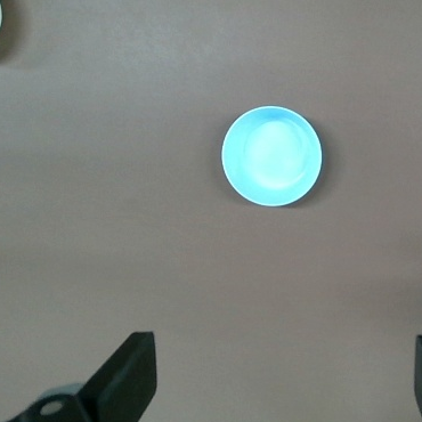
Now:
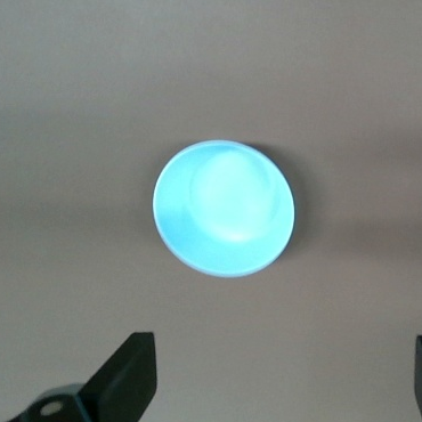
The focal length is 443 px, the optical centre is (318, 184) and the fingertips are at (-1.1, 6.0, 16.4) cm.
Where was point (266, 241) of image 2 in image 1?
[296, 186]
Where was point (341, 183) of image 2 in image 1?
[354, 147]
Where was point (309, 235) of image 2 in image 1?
[329, 186]
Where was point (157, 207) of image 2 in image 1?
[224, 152]
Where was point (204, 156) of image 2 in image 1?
[259, 121]
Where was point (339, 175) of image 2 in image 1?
[353, 141]
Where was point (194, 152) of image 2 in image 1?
[255, 114]
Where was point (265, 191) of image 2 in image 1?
[298, 152]
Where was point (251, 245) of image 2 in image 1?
[286, 189]
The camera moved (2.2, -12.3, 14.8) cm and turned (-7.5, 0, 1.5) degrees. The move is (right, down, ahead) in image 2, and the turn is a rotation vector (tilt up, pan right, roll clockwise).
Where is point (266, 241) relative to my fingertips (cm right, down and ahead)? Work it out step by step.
Match in image 1: (296, 186)
Lens distortion: small
With the camera's turn undone = (296, 186) rotated by (7.5, 0, -1.5) degrees = (295, 128)
Disparity in y = 128 − 241 = -113 px
Pixels from centre = 128 − 184 = -56 px
Depth = (focal length × move down − pixels from centre × move ahead) ÷ disparity = (443 × (-12.3) − (-56) × 14.8) ÷ (-113) = (-5448.9 − (-828.8)) ÷ (-113) = -4620.1 ÷ (-113) = 40.9 cm
Right of the camera = (x − centre x) × depth ÷ focal length = (266 − 318) × 40.9 ÷ 443 = -4.8 cm
Down from the camera = (y − centre y) × depth ÷ focal length = (241 − 184) × 40.9 ÷ 443 = 5.3 cm
From the fingertips = (right, down, depth) − fingertips = (-4.8, 5.3, 40.9) − (-1.1, 6.0, 16.4) = (-3.7, -0.7, 24.5) cm
Between the fingers? no
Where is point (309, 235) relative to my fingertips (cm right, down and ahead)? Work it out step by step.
Match in image 1: (329, 186)
Lens distortion: small
With the camera's turn undone = (329, 186) rotated by (7.5, 0, -1.5) degrees = (328, 127)
Disparity in y = 127 − 235 = -108 px
Pixels from centre = 127 − 184 = -57 px
Depth = (focal length × move down − pixels from centre × move ahead) ÷ disparity = (443 × (-12.3) − (-57) × 14.8) ÷ (-108) = (-5448.9 − (-843.6)) ÷ (-108) = -4605.3 ÷ (-108) = 42.6 cm
Right of the camera = (x − centre x) × depth ÷ focal length = (309 − 318) × 42.6 ÷ 443 = -0.9 cm
Down from the camera = (y − centre y) × depth ÷ focal length = (235 − 184) × 42.6 ÷ 443 = 4.9 cm
From the fingertips = (right, down, depth) − fingertips = (-0.9, 4.9, 42.6) − (-1.1, 6.0, 16.4) = (0.2, -1.1, 26.2) cm
Between the fingers? no
